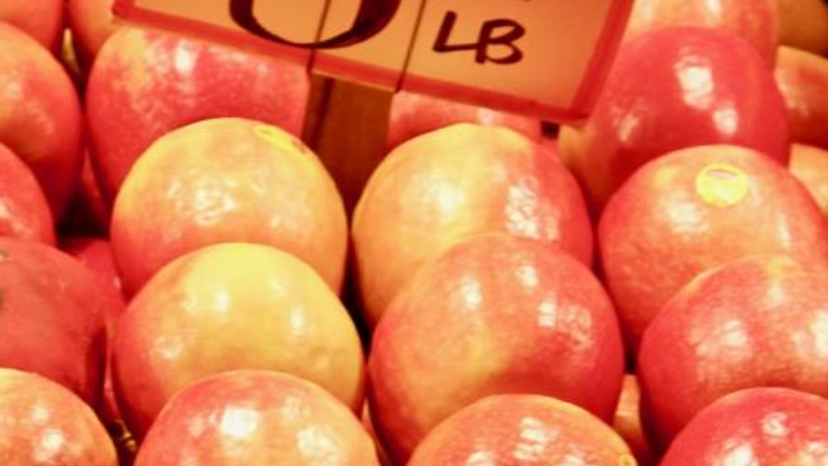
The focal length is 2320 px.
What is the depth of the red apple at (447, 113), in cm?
247.7
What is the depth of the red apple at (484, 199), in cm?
232.4
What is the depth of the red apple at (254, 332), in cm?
215.4
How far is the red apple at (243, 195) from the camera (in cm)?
231.1
